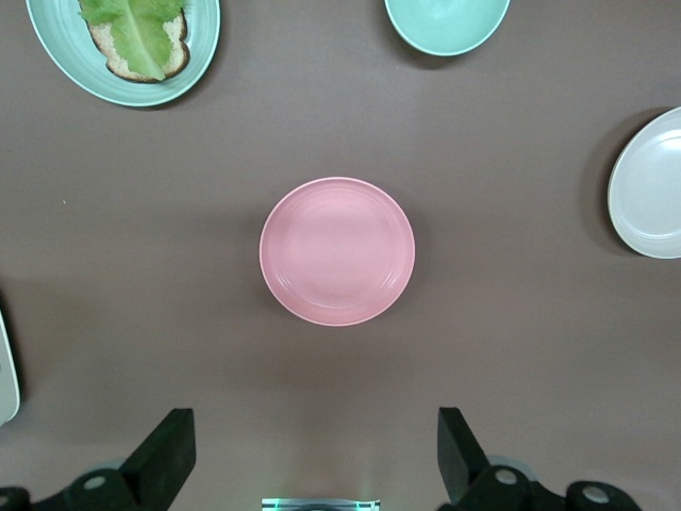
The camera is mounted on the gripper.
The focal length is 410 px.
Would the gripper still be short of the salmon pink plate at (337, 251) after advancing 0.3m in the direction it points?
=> yes
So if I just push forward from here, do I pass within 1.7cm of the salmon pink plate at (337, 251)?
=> no
